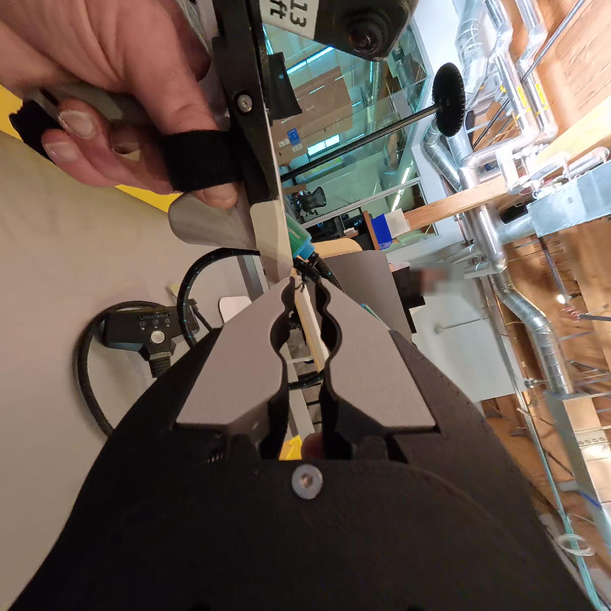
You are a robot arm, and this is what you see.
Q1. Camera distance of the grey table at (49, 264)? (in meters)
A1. The depth is 0.258 m.

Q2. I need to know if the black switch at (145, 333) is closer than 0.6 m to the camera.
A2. yes

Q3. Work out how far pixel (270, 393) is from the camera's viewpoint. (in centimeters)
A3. About 7.1 cm from the camera.

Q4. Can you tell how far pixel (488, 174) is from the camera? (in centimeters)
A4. Around 299.9 cm.

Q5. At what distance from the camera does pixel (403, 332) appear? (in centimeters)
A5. 73.9 cm or so.

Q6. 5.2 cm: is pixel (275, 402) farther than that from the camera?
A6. yes

